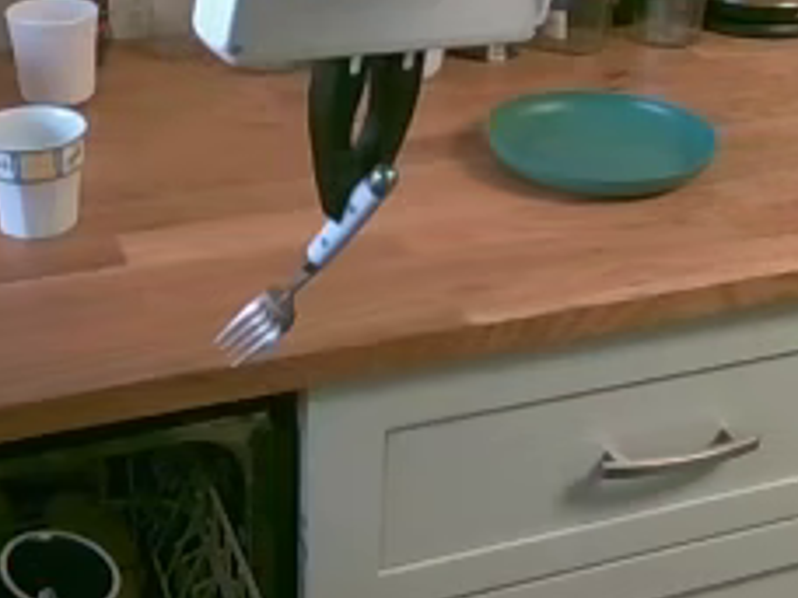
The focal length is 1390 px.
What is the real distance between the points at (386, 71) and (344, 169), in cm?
5.5
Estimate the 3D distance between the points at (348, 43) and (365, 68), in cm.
2.6
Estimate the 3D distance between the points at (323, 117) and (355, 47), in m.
0.05
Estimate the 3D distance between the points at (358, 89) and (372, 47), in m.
0.03
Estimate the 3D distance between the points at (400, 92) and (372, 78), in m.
0.02
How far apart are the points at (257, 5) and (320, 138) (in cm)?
10.7
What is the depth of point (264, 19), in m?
0.64
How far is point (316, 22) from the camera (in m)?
0.65
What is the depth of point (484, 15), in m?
0.71
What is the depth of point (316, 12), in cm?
65.0
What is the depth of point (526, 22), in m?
0.72
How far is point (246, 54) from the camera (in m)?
0.64
